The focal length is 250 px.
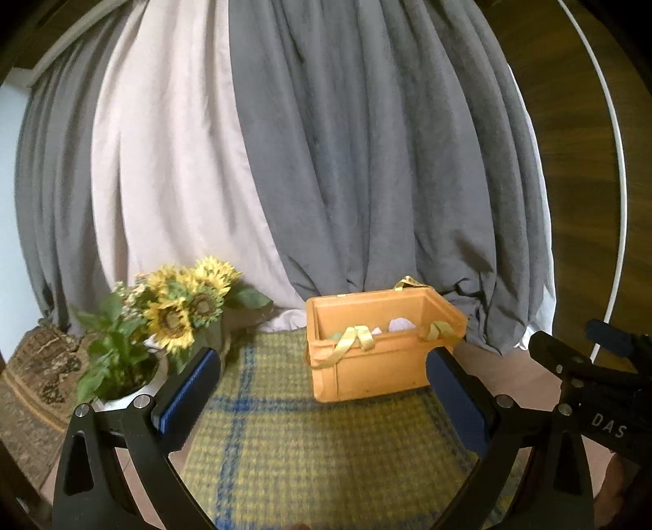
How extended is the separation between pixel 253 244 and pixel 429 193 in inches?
17.00

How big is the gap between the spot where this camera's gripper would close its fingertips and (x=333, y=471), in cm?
29.0

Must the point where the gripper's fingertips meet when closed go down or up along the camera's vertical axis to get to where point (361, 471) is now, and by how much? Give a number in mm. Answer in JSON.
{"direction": "down", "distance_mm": 245}

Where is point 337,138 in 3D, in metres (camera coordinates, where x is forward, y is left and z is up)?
(0.459, -0.028, 0.283)

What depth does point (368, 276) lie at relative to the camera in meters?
0.58

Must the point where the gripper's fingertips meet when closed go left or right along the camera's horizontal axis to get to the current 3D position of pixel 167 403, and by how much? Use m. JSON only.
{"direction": "left", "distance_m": 0.052}

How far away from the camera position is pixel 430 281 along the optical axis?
2.093ft

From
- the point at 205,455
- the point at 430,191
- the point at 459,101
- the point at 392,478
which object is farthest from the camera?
the point at 430,191

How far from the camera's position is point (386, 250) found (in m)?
0.54

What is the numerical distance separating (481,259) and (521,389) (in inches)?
12.36

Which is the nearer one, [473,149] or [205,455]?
[205,455]

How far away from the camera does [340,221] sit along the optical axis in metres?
0.53

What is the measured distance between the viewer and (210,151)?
1.490ft

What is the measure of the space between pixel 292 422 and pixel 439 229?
0.51m

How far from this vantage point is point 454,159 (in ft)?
1.42

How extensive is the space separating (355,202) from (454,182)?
227 mm

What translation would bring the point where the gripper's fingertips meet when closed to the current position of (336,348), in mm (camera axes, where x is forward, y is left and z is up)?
(245, -20, -75)

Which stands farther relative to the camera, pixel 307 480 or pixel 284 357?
pixel 284 357

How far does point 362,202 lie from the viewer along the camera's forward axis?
0.54 metres

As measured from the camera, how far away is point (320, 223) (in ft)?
1.69

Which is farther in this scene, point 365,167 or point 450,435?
point 365,167

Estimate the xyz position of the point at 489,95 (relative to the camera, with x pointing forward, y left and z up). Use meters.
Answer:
(0.332, -0.347, 0.380)

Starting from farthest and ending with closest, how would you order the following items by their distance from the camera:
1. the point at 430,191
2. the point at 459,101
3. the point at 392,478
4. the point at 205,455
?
the point at 430,191, the point at 459,101, the point at 205,455, the point at 392,478

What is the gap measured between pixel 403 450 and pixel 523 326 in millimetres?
409

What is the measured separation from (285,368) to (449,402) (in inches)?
19.53

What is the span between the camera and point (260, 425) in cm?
37.3

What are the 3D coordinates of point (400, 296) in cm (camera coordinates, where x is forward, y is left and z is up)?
(55.7, -17.6, -4.4)
